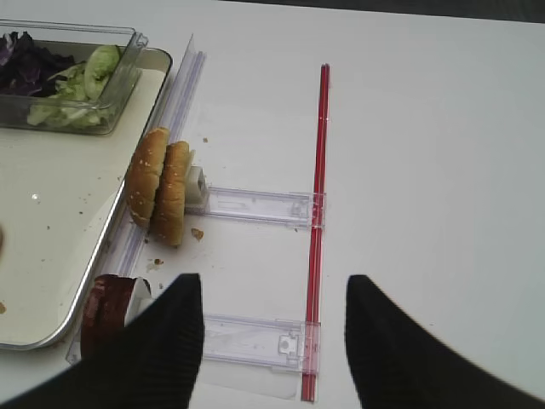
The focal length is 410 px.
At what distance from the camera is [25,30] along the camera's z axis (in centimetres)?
50.5

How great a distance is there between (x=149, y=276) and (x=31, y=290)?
9.5cm

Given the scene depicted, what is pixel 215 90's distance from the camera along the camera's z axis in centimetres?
50.6

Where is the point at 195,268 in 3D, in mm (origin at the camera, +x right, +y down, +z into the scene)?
(-70, 68, 365)

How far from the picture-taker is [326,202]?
410 millimetres

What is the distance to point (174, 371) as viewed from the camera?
93 millimetres

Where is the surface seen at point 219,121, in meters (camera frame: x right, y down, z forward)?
(-0.064, -0.080, 0.475)

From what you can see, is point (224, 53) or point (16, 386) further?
point (224, 53)

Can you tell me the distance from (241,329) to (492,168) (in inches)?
12.11

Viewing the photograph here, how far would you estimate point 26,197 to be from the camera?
405 millimetres

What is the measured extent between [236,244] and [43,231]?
0.177 meters

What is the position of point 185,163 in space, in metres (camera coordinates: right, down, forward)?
(-0.074, -0.023, 0.343)

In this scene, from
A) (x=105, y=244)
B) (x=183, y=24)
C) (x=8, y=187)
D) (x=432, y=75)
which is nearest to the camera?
(x=105, y=244)

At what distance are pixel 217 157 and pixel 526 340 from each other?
1.060ft

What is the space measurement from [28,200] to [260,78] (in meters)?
0.289

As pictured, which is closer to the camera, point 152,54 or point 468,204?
point 468,204

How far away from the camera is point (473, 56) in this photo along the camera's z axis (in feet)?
1.820

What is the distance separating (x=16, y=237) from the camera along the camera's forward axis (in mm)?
378

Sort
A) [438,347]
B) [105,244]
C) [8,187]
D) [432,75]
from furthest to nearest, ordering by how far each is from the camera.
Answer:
1. [432,75]
2. [8,187]
3. [105,244]
4. [438,347]

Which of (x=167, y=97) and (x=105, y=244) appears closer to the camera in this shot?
(x=105, y=244)

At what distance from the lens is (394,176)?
0.431 metres

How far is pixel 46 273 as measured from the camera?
0.358m

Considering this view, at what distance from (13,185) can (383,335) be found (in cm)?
43.2
